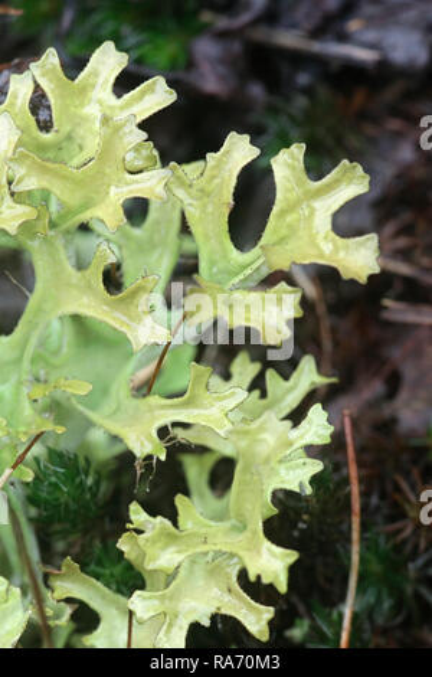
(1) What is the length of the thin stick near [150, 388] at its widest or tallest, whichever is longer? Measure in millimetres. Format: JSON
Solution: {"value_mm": 55}
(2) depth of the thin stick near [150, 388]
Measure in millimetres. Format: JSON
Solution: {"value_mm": 215}
